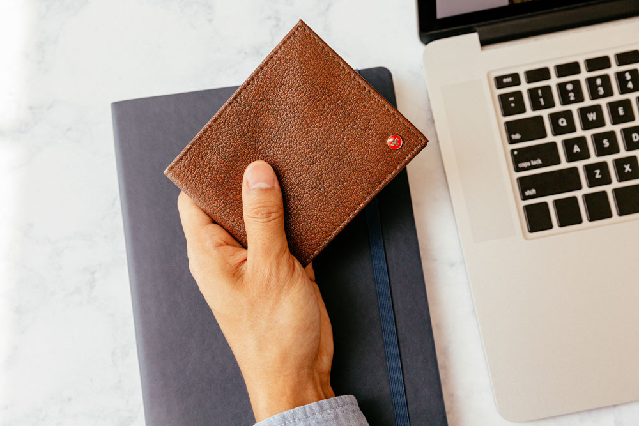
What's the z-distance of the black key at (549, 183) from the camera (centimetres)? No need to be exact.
36
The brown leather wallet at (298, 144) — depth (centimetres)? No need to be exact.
33
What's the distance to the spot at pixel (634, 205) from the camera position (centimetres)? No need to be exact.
35
